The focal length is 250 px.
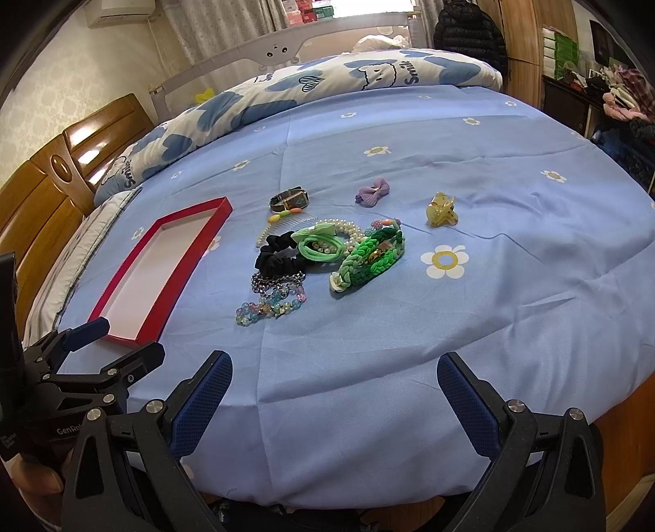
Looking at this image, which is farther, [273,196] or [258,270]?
[273,196]

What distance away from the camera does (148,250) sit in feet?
1.36

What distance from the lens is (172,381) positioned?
0.668 ft

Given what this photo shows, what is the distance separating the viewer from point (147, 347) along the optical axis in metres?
0.13

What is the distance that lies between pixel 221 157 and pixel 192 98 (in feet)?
4.22

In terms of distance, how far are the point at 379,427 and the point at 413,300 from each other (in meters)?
0.11

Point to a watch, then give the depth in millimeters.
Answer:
[288, 201], 348 millimeters

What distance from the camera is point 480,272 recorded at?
201mm

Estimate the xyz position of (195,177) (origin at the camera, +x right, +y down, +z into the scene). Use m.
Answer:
(-0.389, -0.295, 0.597)

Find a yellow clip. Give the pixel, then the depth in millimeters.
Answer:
[440,210], 253 millimeters

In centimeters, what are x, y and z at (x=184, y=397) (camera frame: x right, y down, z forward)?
(-5.3, 4.1, 7.1)

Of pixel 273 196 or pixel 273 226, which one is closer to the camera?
pixel 273 226

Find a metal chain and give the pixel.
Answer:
(276, 282)

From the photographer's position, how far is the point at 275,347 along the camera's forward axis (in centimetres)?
20.7

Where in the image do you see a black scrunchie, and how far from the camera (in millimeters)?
[270, 257], 260 millimeters

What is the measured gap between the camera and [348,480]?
0.13m

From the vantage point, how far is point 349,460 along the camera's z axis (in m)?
0.14

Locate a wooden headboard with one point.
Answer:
(61,172)

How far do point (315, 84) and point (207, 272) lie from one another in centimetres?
85.1

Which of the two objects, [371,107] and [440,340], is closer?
[440,340]

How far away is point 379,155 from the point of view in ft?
1.35

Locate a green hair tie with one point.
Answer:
[321,245]

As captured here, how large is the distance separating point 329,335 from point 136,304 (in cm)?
32.2
